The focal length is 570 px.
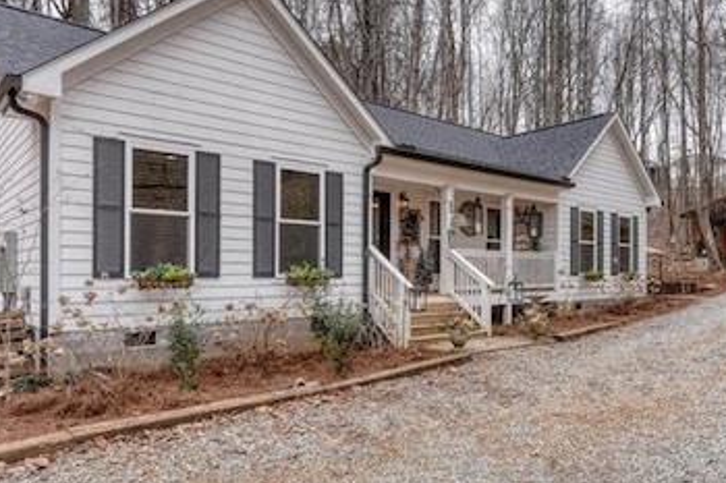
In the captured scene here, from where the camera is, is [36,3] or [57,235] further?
[36,3]

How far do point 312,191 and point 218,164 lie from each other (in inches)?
55.9

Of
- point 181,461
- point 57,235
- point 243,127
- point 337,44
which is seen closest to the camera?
point 181,461

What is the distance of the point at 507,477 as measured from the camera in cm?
394

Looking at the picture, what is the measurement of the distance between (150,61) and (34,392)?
3928mm

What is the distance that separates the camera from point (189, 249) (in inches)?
285

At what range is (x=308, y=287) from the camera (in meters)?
8.10

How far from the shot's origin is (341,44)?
20.0m

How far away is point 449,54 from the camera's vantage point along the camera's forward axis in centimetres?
2124

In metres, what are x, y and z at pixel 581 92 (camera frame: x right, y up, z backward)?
(9.48, 6.38, -24.04)

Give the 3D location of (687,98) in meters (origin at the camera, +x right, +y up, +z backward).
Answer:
(15.68, 6.87, -26.38)

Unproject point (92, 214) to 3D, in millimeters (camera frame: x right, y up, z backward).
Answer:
(-2924, 275, -6633)

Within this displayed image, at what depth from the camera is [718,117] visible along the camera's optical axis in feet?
96.0

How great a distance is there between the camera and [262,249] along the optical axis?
7801 millimetres

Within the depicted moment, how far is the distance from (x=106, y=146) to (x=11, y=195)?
239 centimetres

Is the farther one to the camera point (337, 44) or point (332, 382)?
point (337, 44)

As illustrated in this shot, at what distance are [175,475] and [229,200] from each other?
409cm

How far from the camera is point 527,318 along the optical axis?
33.5ft

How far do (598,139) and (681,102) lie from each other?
622 inches

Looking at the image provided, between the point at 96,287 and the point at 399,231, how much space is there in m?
6.14

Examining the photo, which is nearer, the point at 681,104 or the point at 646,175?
the point at 646,175

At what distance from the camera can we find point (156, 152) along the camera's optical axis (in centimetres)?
716

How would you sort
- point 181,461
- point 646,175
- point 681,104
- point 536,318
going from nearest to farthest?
point 181,461, point 536,318, point 646,175, point 681,104
